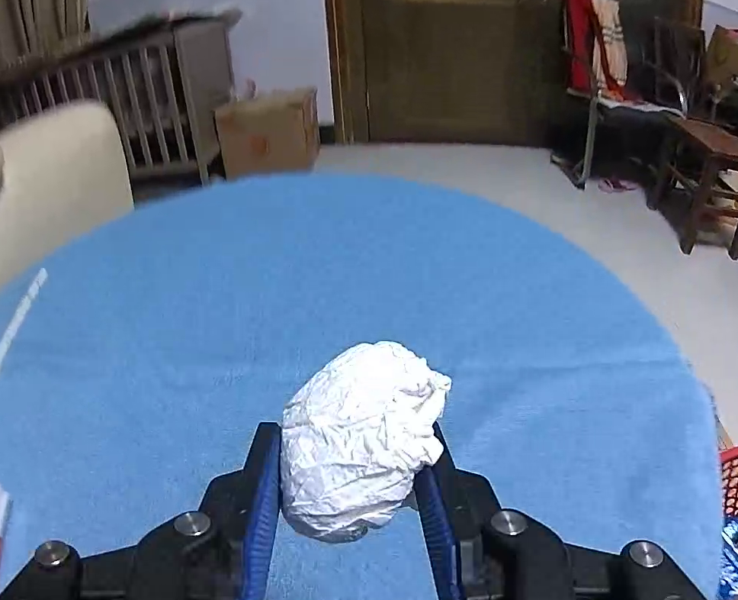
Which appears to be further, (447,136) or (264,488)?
(447,136)

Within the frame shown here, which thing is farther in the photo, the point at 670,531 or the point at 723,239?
the point at 723,239

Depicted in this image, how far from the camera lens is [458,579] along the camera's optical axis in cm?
6.8

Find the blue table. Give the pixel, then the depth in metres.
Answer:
[190,327], 0.454 metres

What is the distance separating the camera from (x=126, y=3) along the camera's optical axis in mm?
2008

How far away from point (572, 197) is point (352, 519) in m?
2.199

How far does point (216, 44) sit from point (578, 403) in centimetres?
232.5

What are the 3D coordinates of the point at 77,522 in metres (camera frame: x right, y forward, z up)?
(-0.220, 0.274, -0.168)

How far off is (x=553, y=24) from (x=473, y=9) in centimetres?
45.2

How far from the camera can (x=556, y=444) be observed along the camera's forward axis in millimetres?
327

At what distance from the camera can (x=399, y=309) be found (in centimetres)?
46.3

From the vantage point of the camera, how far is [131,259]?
57.1 cm

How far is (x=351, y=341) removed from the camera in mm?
429

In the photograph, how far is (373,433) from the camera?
10.3cm

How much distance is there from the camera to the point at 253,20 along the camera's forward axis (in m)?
2.140

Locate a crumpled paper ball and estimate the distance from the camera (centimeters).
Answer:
(365, 441), 10.2 centimeters

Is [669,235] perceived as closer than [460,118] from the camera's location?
Yes

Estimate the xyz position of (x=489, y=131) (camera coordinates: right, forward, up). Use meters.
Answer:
(0.711, 2.543, 0.980)

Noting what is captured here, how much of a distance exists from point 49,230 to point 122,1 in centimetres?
225.4
